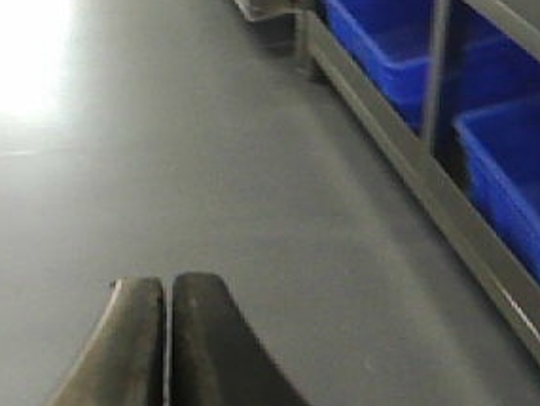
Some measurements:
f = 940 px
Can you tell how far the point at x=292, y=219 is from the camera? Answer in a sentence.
In camera coordinates, the point at x=292, y=219 has a depth of 179 cm.

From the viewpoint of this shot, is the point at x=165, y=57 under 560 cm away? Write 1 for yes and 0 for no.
1

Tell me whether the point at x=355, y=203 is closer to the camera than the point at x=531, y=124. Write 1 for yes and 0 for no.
0

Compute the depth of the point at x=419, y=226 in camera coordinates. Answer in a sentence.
Along the camera's viewing axis, the point at x=419, y=226 is 175 cm out.

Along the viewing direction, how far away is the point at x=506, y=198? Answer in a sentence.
From the viewpoint of this photo, the point at x=506, y=198 is 141 cm away.

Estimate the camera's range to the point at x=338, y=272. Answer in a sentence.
As far as I can tell, the point at x=338, y=272 is 165 cm from the camera.

